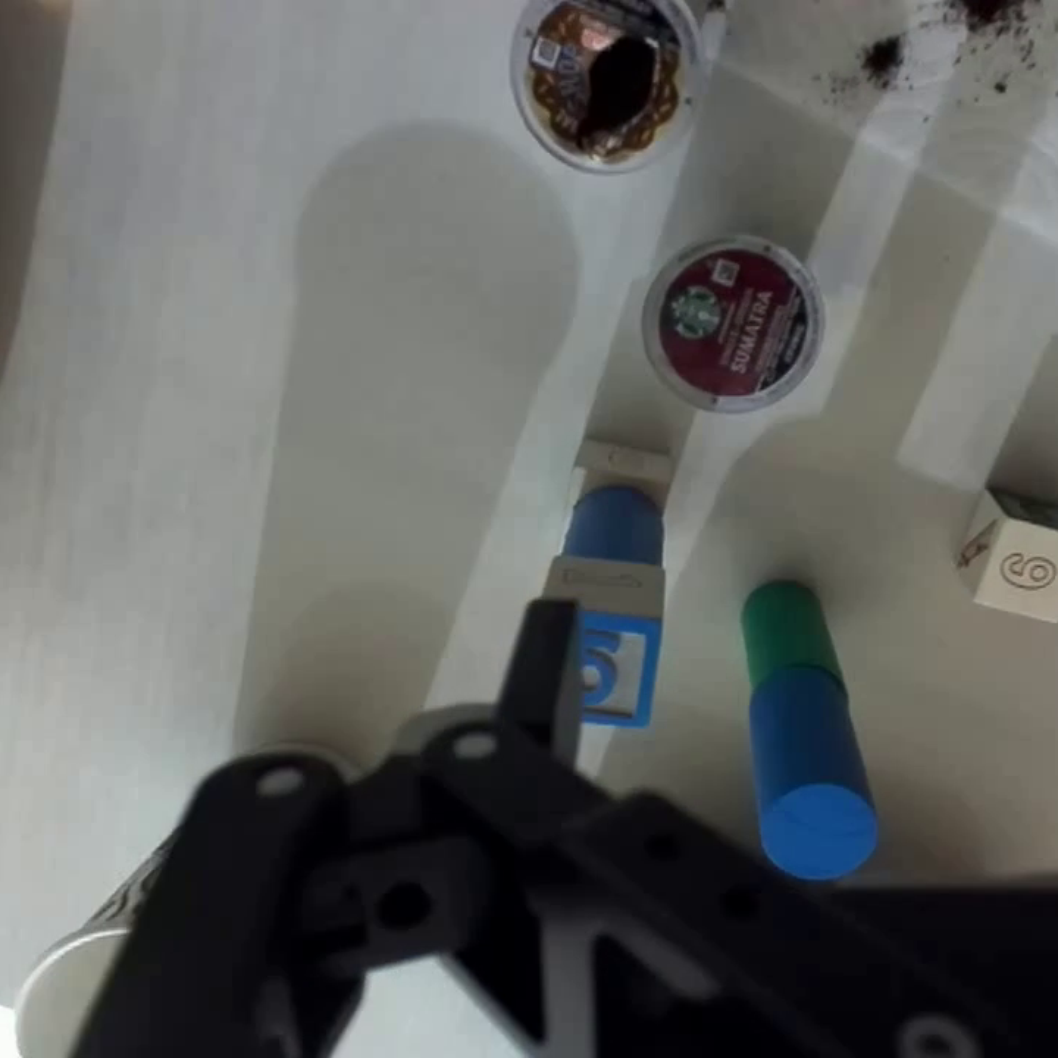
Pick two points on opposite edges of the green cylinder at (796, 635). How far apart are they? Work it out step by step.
Real size ≈ 2.7 cm
Opposite edges: (745, 644), (828, 630)
Size in the image = √((828 − 745)² + (644 − 630)²) = 84 px
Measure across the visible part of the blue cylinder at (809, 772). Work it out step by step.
Real size ≈ 2.8 cm
Opposite edges: (756, 778), (864, 767)
Size in the image = √((864 − 756)² + (778 − 767)²) = 109 px
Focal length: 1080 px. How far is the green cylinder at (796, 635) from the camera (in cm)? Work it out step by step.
Depth = focal length × real size / size in the image = 1080 × 2.7 / 84 = 34.7 cm
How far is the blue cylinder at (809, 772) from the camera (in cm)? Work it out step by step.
Depth = focal length × real size / size in the image = 1080 × 2.8 / 109 = 27.7 cm
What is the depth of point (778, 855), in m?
0.266
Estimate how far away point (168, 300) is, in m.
0.340
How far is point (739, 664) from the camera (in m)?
0.383
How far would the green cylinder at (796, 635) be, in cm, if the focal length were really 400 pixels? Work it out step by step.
Depth = focal length × real size / size in the image = 400 × 2.7 / 84 = 12.9 cm
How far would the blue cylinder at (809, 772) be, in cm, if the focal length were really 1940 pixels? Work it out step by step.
Depth = focal length × real size / size in the image = 1940 × 2.8 / 109 = 49.8 cm
